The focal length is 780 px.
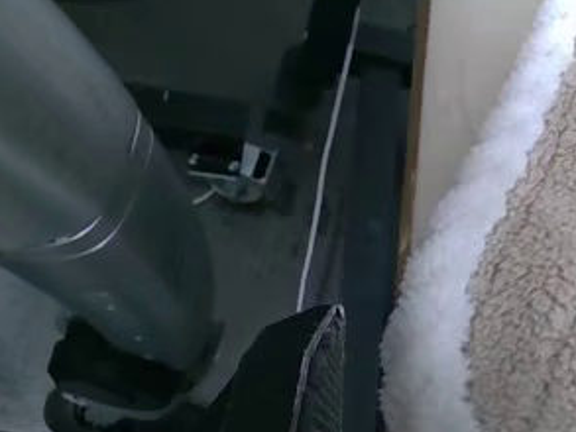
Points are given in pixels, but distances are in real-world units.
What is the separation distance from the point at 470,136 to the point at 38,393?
795 millimetres

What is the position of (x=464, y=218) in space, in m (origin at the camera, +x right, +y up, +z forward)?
(0.027, 0.000, 0.118)

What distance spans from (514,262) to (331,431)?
45 millimetres

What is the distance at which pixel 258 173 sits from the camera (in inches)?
34.60

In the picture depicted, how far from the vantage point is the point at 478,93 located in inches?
5.13

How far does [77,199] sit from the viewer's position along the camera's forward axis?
0.351 metres

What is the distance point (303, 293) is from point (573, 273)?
0.774 metres

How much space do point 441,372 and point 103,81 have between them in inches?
11.41

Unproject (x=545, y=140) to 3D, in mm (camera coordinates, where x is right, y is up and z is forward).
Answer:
(43, 13, 126)

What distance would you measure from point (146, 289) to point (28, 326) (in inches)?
19.98

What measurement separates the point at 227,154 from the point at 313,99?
0.184 meters

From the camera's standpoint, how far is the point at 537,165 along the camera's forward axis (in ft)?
0.406

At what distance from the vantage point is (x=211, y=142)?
87.7cm

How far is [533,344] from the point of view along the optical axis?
0.108m

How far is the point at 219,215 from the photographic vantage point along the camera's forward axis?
0.920 meters

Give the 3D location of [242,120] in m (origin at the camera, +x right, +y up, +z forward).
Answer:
(-0.046, 0.103, 0.881)

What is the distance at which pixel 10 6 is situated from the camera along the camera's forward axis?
31.8cm

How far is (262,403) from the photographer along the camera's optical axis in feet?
0.245
